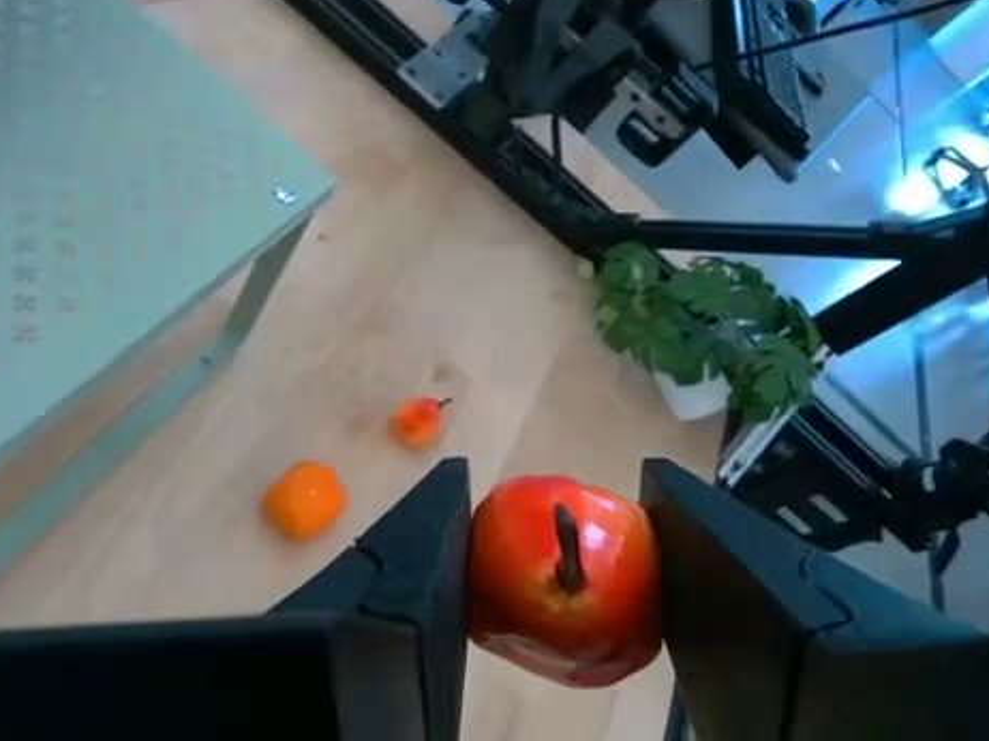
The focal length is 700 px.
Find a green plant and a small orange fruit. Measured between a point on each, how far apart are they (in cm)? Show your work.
Green plant: at (696, 320), depth ≈ 58.2 cm
Small orange fruit: at (307, 495), depth ≈ 37.3 cm
Offset in the image plane ≈ 29.1 cm
Depth offset = 58.2 - 37.3 = 20.9 cm
Distance = √(offset in the image plane² + depth offset²) = √(29.1² + 20.9²) = 35.8 cm
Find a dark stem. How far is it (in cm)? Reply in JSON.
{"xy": [572, 583], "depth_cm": 8.5}
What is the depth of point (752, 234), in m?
0.609
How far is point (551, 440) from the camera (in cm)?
53.4
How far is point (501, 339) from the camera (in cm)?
55.6
